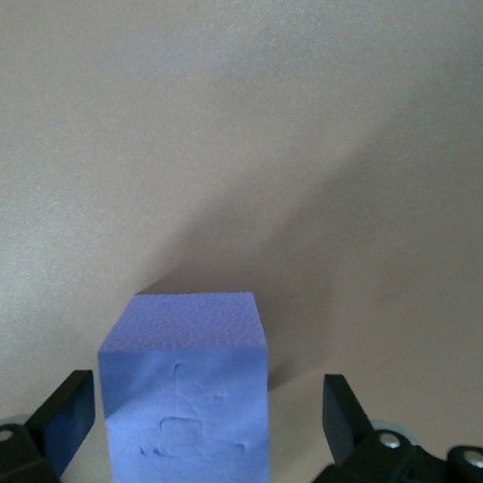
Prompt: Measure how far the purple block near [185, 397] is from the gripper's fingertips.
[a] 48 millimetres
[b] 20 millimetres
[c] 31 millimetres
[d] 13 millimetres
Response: [c] 31 millimetres

